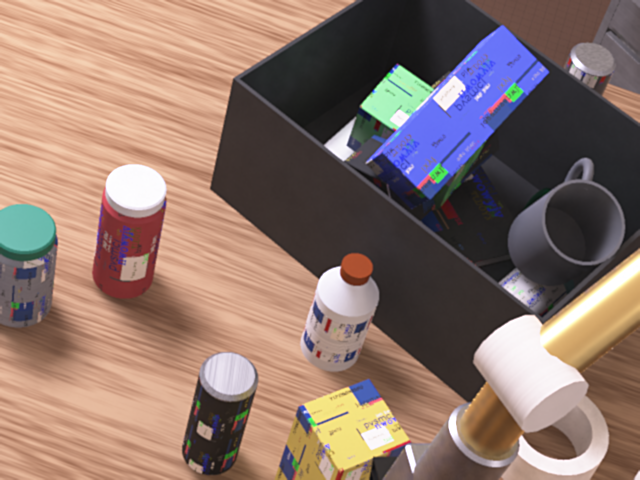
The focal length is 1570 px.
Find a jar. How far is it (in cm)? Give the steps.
Location: (129, 231)
Edge pixels: (98, 226), (160, 236)
Size in the image = sqrt((160 - 98)**2 + (236 - 226)**2) = 63 px
Actual size ~ 6.1 cm
Distance = focal length * actual size / size in the image = 1570 * 6.1 / 63 = 152.0 cm
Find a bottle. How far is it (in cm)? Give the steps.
Location: (340, 314)
Edge pixels: (312, 302), (370, 321)
Size in the image = sqrt((370 - 312)**2 + (321 - 302)**2) = 61 px
Actual size ~ 6.0 cm
Distance = focal length * actual size / size in the image = 1570 * 6.0 / 61 = 154.4 cm
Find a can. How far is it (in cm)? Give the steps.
Location: (219, 413)
Edge pixels: (191, 406), (247, 420)
Size in the image = sqrt((247 - 191)**2 + (420 - 406)**2) = 58 px
Actual size ~ 5.1 cm
Distance = focal length * actual size / size in the image = 1570 * 5.1 / 58 = 138.1 cm
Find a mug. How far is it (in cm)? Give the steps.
Location: (570, 226)
Edge pixels: (523, 274), (610, 194)
Size in the image = sqrt((610 - 523)**2 + (274 - 194)**2) = 118 px
Actual size ~ 12.3 cm
Distance = focal length * actual size / size in the image = 1570 * 12.3 / 118 = 163.7 cm
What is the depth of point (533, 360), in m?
1.029
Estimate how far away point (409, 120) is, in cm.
157.0
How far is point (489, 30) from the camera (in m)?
1.721
